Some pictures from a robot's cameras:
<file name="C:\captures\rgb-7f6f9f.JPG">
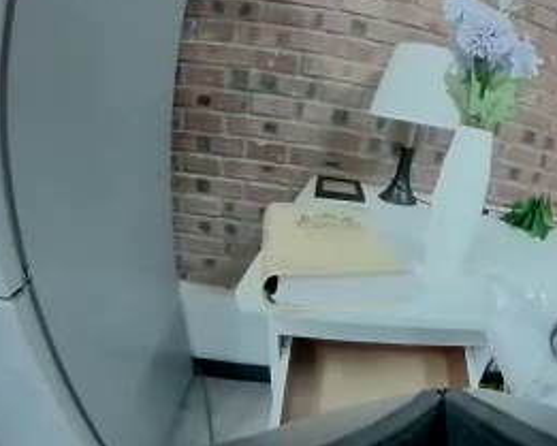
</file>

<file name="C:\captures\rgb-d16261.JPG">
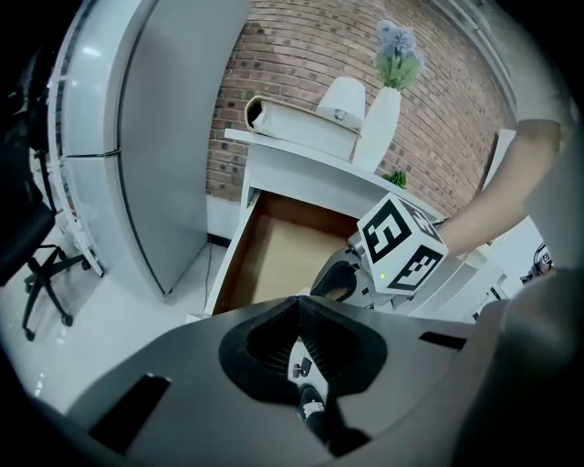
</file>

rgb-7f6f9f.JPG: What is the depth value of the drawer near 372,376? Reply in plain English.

Roughly 521 mm from the viewpoint.

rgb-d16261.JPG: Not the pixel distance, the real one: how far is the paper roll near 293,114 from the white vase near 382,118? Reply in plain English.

I get 226 mm.

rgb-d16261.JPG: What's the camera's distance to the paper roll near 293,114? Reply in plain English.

Approximately 144 mm.

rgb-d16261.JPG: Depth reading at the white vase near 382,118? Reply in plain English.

I'd estimate 215 mm.

